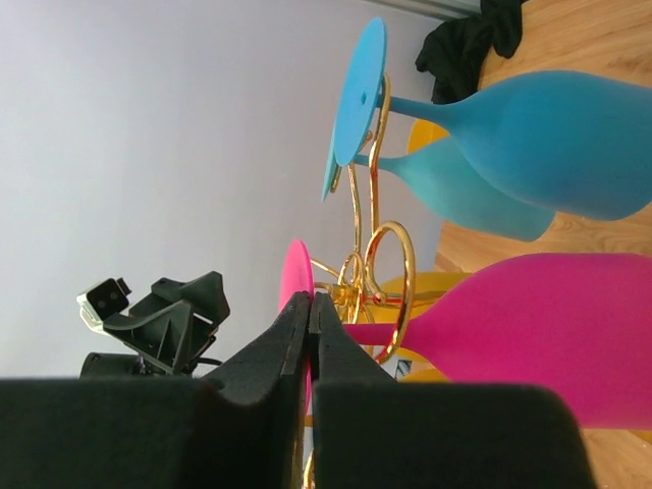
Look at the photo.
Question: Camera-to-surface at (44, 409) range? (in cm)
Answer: 3

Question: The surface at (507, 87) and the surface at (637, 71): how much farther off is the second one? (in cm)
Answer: 22

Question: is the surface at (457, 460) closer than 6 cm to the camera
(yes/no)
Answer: yes

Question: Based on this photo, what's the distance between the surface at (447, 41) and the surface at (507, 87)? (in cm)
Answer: 63

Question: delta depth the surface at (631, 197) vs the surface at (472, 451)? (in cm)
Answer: 20

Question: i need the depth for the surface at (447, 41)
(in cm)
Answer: 78

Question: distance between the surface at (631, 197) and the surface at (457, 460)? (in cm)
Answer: 26

